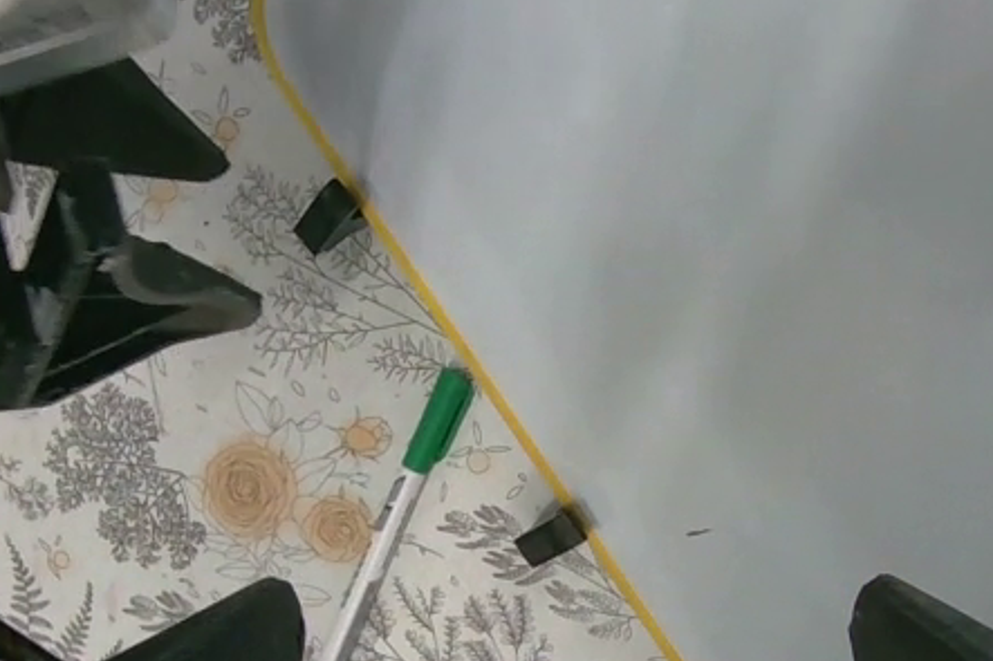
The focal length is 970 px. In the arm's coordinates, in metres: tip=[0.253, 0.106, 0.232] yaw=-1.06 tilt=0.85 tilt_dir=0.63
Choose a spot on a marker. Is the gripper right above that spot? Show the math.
Marker: pixel (449, 399)
Going straight down, the gripper lands at: (667, 505)
Offset right in the picture: about -0.084 m
Offset up in the picture: about 0.041 m
Picture right, in the arm's axes = (cos(yaw), sin(yaw)) = (cos(-1.06), sin(-1.06)) = (0.489, -0.872)
Picture up, in the arm's axes = (-sin(yaw), cos(yaw)) = (0.872, 0.489)
Move = offset right * picture right + offset up * picture up = -0.084 * (0.489, -0.872) + 0.041 * (0.872, 0.489) = (-0.005, 0.093) m
Target = tip + move = (0.253, 0.106) + (-0.005, 0.093) = (0.248, 0.199) m
Distance to move = sqrt((-0.005)^2 + 0.093^2) = 0.093 m
Lined up (within 0.02 m)? 0.093 >= 0.02, so no
